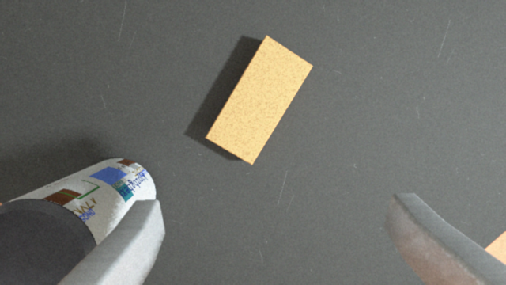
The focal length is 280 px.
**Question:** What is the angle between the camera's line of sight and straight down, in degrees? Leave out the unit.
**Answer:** 9

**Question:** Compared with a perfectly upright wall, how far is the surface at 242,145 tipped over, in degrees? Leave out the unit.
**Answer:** 90

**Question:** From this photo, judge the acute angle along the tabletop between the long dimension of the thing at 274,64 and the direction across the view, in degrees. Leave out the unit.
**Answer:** 59

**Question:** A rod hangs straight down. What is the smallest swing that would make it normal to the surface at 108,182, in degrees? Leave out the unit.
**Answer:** 90

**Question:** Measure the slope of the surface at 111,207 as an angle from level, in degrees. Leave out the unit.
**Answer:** 90

